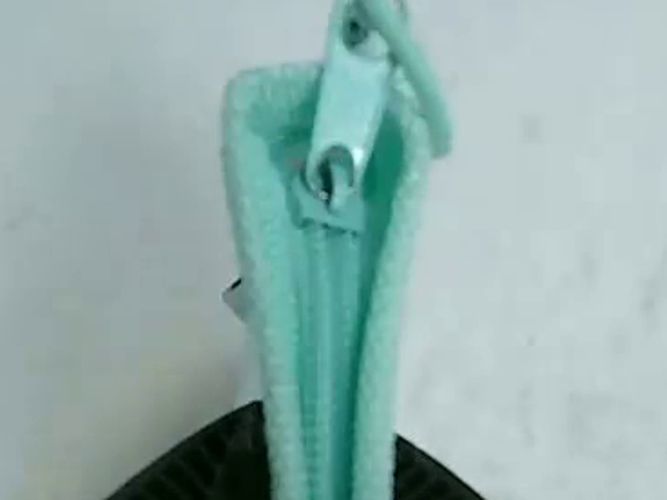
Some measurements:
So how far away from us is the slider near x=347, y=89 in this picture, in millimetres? 128
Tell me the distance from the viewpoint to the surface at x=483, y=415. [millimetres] 276
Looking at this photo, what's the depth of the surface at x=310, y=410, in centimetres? 11.9
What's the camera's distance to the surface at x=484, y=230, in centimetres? 29.2
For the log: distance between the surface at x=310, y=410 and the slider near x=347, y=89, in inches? 1.9
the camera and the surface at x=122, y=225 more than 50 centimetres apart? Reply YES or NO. NO
